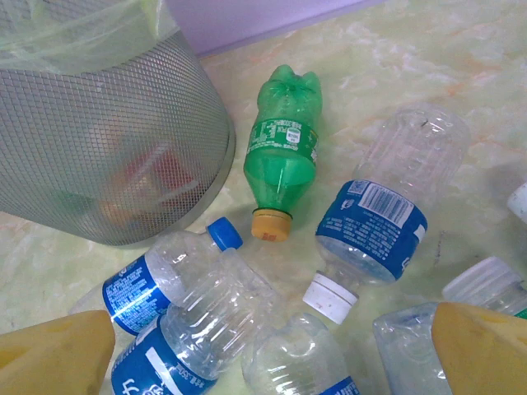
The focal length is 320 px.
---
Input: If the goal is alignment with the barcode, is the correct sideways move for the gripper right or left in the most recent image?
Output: Right
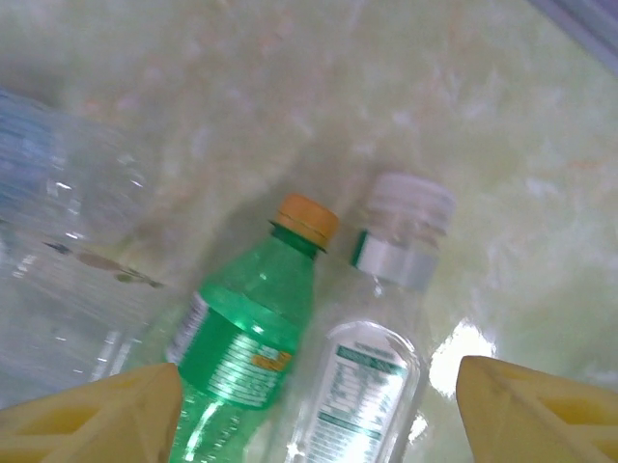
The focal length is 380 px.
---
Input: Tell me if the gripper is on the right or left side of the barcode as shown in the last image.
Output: Right
